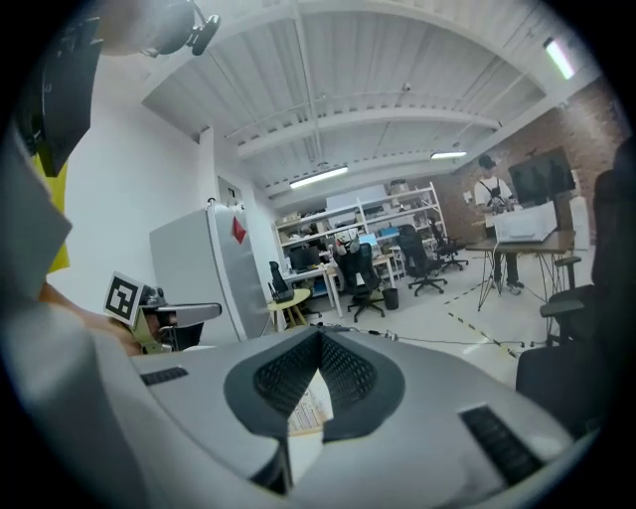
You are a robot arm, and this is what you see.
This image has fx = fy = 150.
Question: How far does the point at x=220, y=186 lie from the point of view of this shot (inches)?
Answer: Roughly 55.5 inches from the viewpoint.

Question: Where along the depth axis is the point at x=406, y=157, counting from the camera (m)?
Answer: 3.166 meters, roughly.

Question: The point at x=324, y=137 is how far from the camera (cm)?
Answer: Somewhere near 225.2 centimeters.

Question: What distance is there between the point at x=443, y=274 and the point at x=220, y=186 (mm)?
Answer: Best guess: 3888 millimeters.

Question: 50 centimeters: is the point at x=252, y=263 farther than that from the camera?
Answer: yes

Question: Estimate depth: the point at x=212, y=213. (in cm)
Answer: 71.6 centimeters, roughly.

